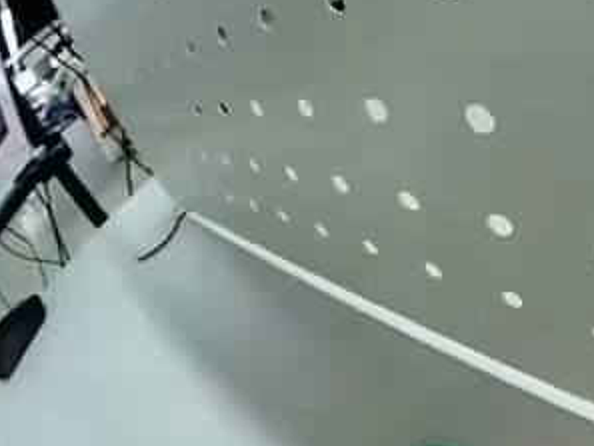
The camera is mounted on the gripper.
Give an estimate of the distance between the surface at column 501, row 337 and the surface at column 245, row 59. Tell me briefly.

It's about 0.112 m.

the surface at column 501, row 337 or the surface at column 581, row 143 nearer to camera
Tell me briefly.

Closer: the surface at column 581, row 143

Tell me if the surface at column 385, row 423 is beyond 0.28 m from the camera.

nope

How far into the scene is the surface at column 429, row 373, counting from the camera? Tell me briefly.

The surface at column 429, row 373 sits about 0.143 m away.

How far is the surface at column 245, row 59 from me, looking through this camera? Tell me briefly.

The depth is 0.115 m.

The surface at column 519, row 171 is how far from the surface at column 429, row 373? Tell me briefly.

Close to 0.100 m.

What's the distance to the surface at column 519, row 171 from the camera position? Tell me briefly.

Roughly 0.068 m.

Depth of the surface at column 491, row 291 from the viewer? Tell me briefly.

I'd estimate 0.100 m.

